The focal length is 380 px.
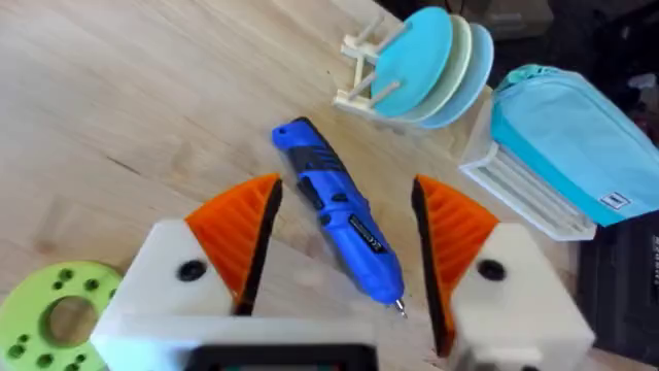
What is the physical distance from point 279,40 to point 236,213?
0.987 ft

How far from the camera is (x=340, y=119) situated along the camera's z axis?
0.418 m

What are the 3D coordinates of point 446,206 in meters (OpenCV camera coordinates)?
(0.048, 0.011, 0.160)

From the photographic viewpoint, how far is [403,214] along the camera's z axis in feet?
1.390

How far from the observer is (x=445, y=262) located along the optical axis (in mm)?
133

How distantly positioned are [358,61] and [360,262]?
22.8 cm

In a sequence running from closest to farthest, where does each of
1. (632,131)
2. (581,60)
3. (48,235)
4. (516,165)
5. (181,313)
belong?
(181,313) < (48,235) < (632,131) < (516,165) < (581,60)

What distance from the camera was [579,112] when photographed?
372 millimetres

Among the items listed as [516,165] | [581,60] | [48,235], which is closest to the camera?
[48,235]

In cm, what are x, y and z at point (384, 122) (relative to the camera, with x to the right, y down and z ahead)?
(5.8, -6.7, 43.7)

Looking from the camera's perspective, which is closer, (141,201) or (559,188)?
(141,201)

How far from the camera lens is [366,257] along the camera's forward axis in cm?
34.0

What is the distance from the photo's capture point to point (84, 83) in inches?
12.97

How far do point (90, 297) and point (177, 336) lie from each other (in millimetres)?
243

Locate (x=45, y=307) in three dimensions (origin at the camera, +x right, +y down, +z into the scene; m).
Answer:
(-0.212, 0.094, 0.276)

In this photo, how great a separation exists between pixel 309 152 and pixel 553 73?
25.0 centimetres

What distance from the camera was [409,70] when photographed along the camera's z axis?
37.9 cm

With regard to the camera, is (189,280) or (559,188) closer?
(189,280)

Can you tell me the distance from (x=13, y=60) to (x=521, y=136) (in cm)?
48.2

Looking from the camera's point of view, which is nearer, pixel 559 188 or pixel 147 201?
pixel 147 201

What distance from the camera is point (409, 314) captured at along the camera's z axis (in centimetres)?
40.4

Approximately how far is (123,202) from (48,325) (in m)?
0.105

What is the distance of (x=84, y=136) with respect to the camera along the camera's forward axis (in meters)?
0.322
